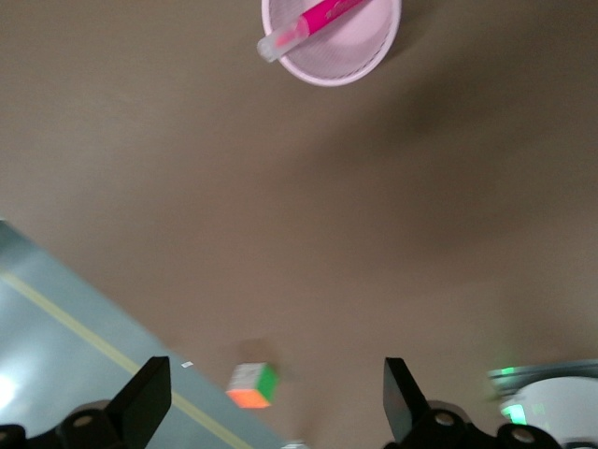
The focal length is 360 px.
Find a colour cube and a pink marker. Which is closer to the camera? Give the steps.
Colour cube: at (253, 385), depth ≈ 65.3 cm
Pink marker: at (308, 22), depth ≈ 24.5 cm
Depths: 24.5 < 65.3
Closer: pink marker
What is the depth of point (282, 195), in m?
0.442
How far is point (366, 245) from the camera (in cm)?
46.1
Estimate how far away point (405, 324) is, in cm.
53.8
